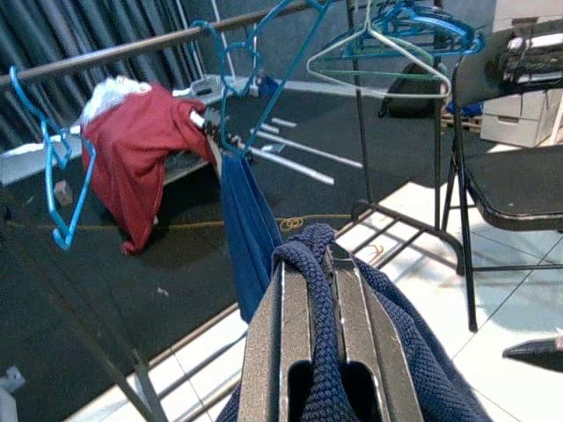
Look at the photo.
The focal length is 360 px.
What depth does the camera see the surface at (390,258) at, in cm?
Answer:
The surface at (390,258) sits about 117.9 centimeters away.
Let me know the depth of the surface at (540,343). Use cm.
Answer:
It's about 30.5 centimeters away.
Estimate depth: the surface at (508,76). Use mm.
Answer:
I'd estimate 1005 millimeters.
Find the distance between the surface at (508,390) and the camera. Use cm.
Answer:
Close to 89.9 centimeters.
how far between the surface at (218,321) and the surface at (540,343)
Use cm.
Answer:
Roughly 103.8 centimeters in a straight line.
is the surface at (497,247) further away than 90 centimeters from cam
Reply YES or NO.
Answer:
YES
